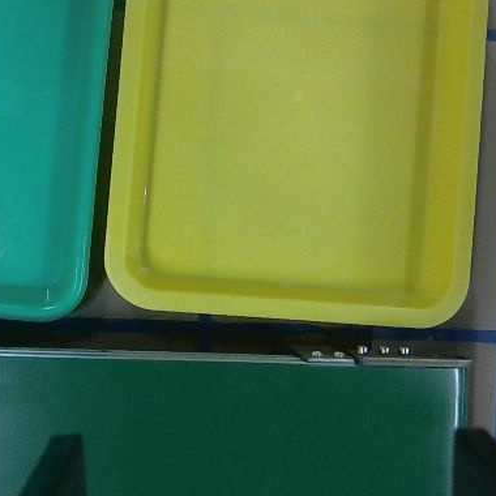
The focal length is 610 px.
**Question:** How far is the yellow tray at 299,128 beyond where the jaws currently end, along the gripper axis?
**Answer:** 312 mm

**Question:** I need to point straight at the yellow tray at 299,128. How much left/right, how much up/down?
**Answer:** right: 48 mm and up: 98 mm

